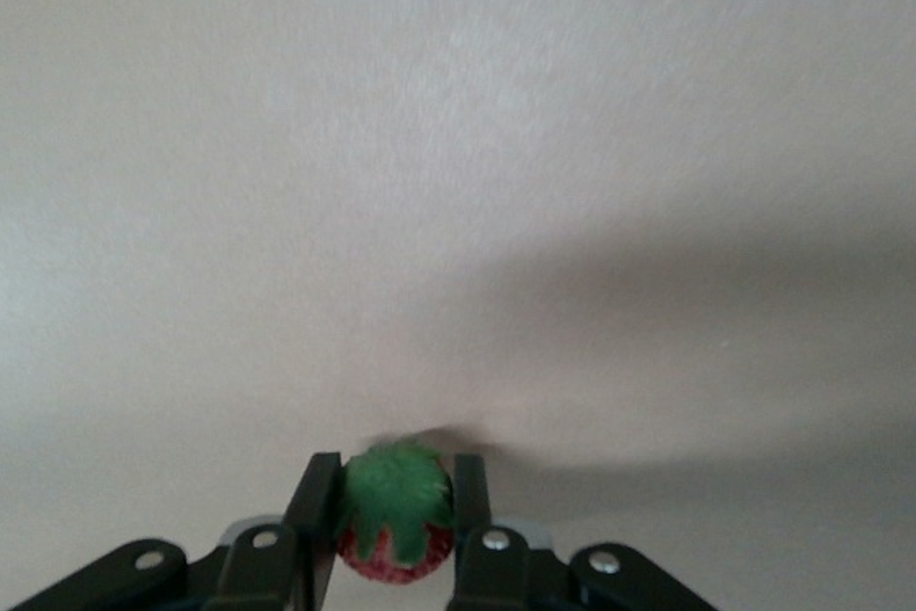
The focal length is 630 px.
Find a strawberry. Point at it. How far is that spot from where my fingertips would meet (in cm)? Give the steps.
Where the fingertips would meet: pixel (400, 492), depth ≈ 16.4 cm
Strawberry: pixel (394, 521), depth ≈ 13.9 cm
Forward = object depth - fingertip depth = 13.9 - 16.4 = -2.5 cm
Right of the fingertips ≈ 0.0 cm
Down from the fingertips ≈ -0.2 cm
Distance = √(forward² + right² + down²) = √((-2.5)² + 0.0² + (-0.2)²) = 2.5 cm
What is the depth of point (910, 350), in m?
0.139
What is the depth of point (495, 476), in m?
0.171
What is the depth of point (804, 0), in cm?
13.4
